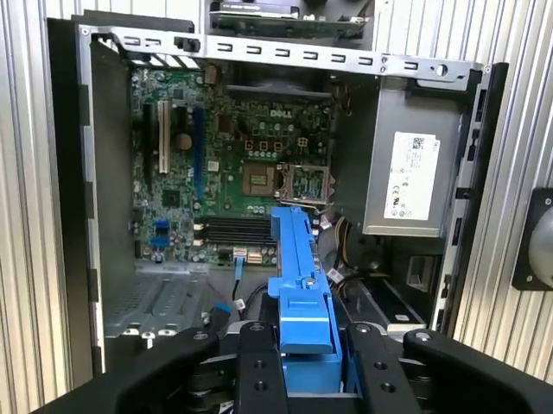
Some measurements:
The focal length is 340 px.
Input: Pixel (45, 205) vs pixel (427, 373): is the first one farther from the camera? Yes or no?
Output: yes
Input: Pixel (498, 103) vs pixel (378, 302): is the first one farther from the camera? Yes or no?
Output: no
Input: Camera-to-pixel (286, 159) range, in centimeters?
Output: 43.7
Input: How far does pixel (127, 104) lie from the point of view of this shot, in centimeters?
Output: 39.9
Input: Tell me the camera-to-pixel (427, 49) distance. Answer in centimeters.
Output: 43.2
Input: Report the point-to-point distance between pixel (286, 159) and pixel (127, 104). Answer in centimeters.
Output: 20.1
